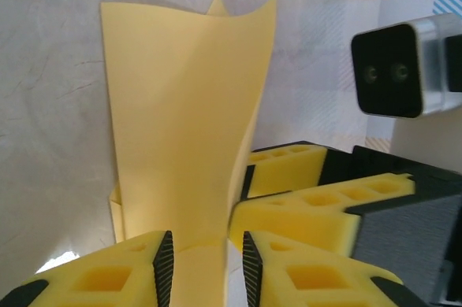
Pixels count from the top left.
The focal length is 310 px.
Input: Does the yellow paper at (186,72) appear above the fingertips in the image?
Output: Yes.
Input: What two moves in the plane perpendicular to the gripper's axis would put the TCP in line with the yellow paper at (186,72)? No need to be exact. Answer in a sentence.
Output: It's 1 centimeter to the left and 4 centimeters up in the gripper's frame.
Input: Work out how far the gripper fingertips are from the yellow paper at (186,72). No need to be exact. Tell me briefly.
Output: roughly 7 centimeters
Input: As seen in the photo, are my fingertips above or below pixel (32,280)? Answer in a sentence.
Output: In the photo, the fingertips are above pixel (32,280).
